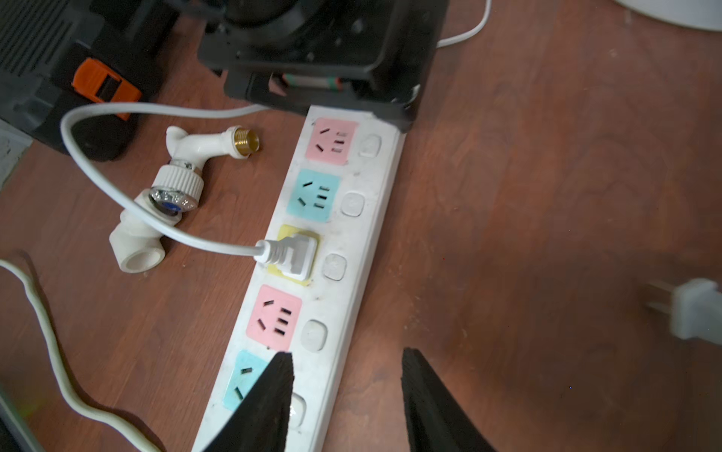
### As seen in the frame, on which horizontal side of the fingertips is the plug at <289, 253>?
Left.

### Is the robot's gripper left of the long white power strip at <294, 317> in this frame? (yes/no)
No.

